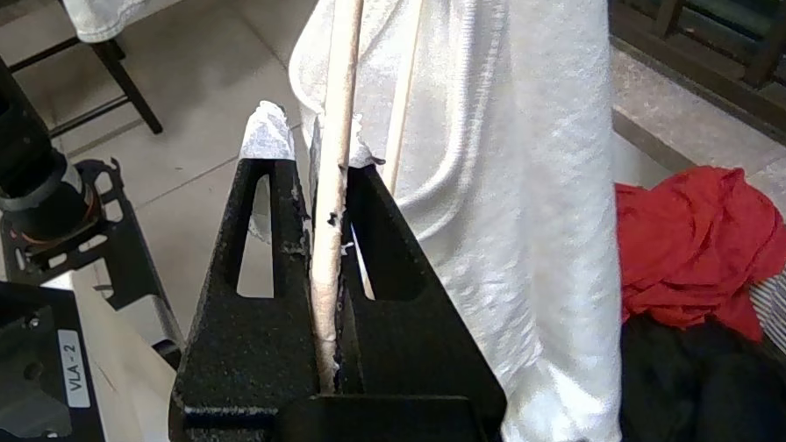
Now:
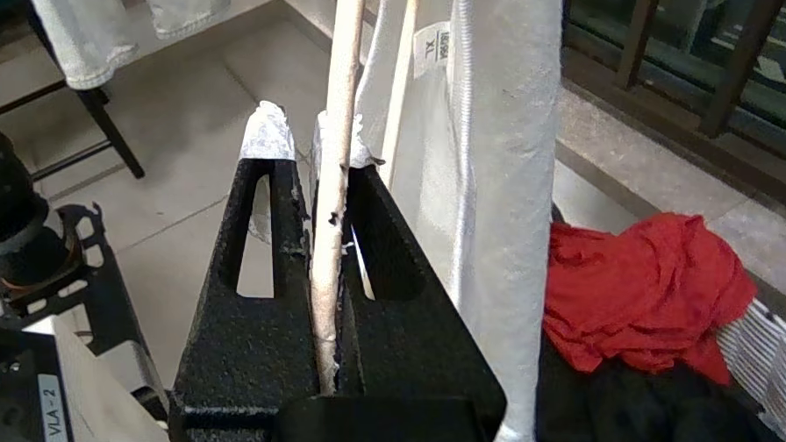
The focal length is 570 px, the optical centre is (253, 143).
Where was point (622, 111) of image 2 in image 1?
[658, 61]
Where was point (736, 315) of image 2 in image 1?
[773, 271]
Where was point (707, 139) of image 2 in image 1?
[750, 90]
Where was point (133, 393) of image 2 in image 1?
[154, 346]
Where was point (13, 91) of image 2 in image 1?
[31, 47]
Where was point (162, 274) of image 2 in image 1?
[182, 229]
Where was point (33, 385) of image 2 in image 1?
[53, 340]
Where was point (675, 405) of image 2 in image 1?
[705, 361]
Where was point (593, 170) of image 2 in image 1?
[625, 123]
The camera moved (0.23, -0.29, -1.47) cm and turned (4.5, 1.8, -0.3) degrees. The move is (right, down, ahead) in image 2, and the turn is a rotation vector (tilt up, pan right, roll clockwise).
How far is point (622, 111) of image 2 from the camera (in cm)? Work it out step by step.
Match in image 1: (658, 61)
Lens distortion: small
Without the rotation = (658, 61) rotated by (-4.5, -1.8, 0.3) degrees = (629, 110)
Shift in x = 629 − 622 = 7 px, too small to triangulate
Depth by eye ≈ 83.4 cm
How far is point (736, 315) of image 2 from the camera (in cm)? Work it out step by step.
Match in image 1: (773, 271)
Lens distortion: too large to triangulate
Depth by eye ≈ 55.2 cm
